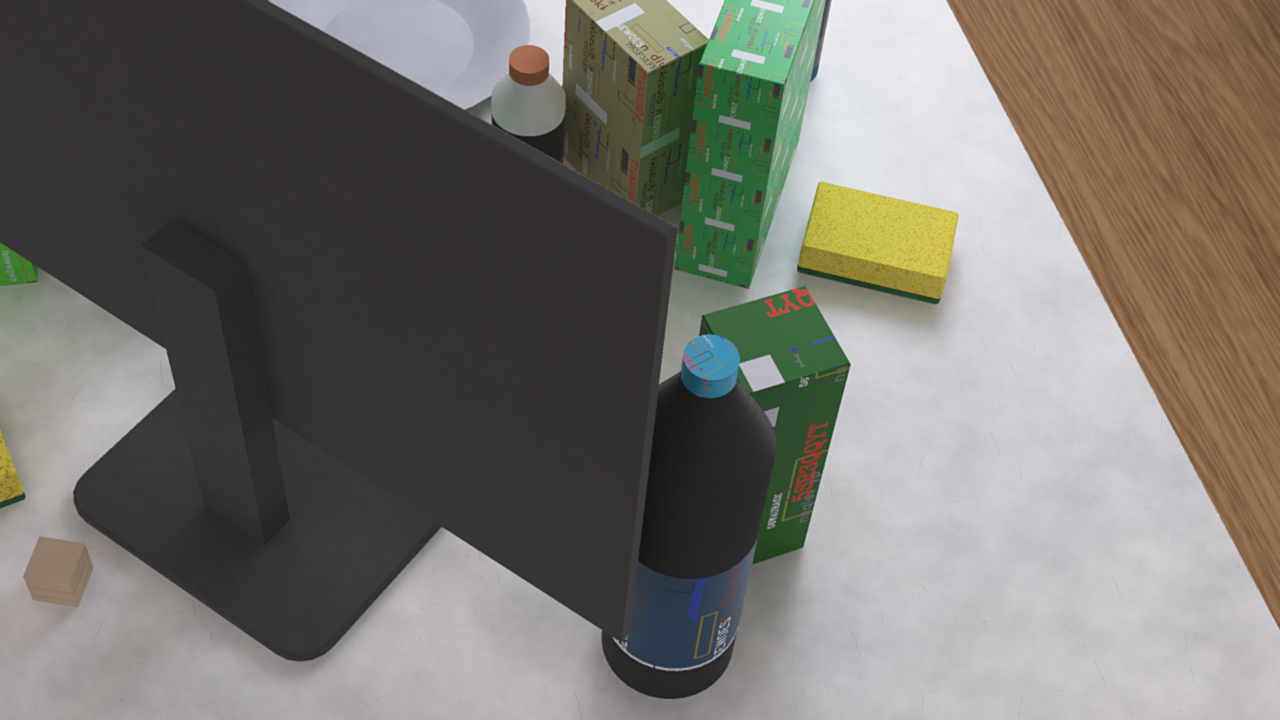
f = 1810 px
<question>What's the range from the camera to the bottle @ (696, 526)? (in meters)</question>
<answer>approx. 1.01 m</answer>
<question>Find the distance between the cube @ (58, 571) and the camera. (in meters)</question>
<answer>approx. 1.17 m</answer>
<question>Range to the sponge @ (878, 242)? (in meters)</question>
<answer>approx. 1.38 m</answer>
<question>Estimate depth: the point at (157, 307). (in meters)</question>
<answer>approx. 1.06 m</answer>
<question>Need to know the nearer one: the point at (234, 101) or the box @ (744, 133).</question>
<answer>the point at (234, 101)</answer>
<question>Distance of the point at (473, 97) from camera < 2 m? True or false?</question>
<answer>true</answer>
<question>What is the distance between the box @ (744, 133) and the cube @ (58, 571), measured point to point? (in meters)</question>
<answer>approx. 0.54 m</answer>
